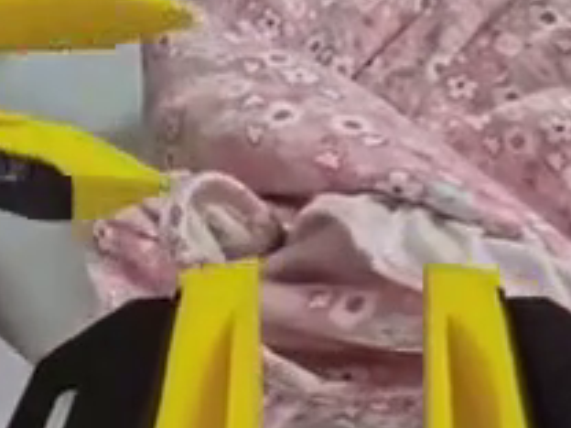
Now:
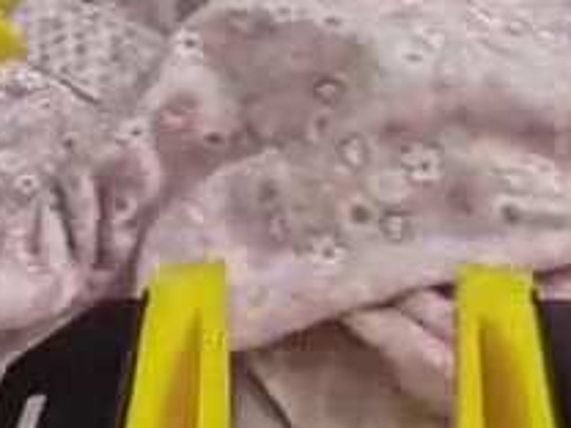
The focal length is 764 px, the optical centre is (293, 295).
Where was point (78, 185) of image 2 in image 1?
out of view
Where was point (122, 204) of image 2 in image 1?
out of view
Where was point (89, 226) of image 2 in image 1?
out of view
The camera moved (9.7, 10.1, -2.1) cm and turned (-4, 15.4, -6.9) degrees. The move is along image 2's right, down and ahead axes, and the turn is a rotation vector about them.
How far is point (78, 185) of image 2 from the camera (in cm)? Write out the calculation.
Same point in image 1: out of view, so can't triangulate
Depth by eye: about 28.6 cm
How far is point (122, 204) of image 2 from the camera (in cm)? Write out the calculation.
Same point in image 1: out of view, so can't triangulate
Depth by eye: about 28.3 cm
